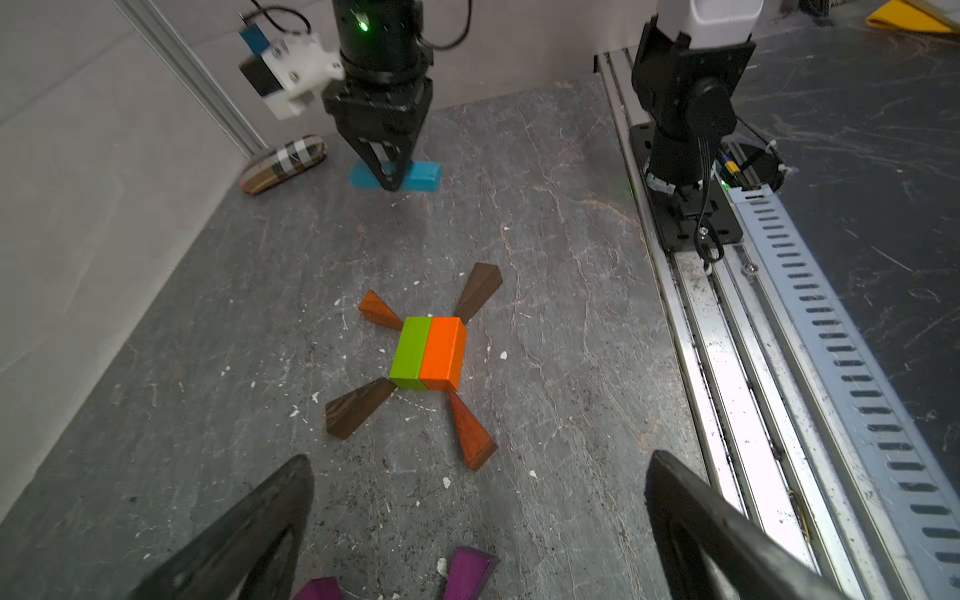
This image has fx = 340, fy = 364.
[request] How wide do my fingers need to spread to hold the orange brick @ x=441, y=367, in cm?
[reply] 3.6 cm
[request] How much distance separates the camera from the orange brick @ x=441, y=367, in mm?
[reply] 302 mm
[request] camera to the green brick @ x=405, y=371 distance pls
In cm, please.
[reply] 30.8 cm
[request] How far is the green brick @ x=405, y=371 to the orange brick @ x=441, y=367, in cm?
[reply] 3.5 cm
